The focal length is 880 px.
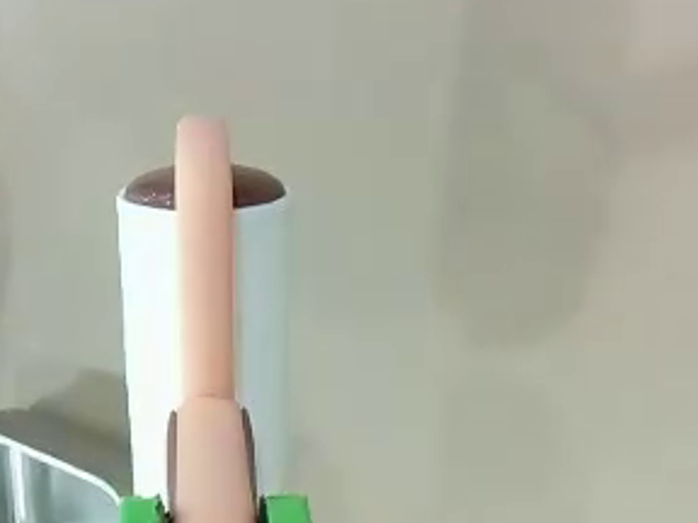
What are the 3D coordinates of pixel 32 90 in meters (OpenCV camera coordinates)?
(-0.173, -0.097, 0.458)

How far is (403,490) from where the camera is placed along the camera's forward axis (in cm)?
35.2

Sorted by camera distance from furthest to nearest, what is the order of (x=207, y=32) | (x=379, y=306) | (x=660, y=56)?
(x=207, y=32) > (x=379, y=306) > (x=660, y=56)

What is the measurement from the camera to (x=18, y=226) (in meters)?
0.48

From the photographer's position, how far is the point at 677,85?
0.901ft

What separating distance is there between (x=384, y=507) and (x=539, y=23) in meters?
0.20

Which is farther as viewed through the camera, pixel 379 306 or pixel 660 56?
pixel 379 306

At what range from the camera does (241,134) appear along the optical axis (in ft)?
1.25

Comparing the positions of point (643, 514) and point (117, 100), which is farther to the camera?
point (117, 100)

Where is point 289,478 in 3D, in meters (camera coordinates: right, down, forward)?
(-0.026, 0.097, 0.384)

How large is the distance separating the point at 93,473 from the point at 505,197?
22.6cm

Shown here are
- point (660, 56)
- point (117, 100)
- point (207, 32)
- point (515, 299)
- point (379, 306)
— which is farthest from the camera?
point (117, 100)

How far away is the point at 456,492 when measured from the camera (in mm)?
339

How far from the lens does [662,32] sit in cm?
27.5

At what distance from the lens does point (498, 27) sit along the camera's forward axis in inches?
12.12

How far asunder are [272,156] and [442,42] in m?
0.09

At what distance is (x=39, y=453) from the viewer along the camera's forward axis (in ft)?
1.32

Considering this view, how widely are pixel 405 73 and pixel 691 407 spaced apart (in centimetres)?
16.1

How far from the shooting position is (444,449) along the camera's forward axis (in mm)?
340

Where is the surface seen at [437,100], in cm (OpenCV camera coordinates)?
(3.4, -6.0, 32.5)

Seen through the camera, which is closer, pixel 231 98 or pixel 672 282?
pixel 672 282

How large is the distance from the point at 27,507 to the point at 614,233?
1.299 ft
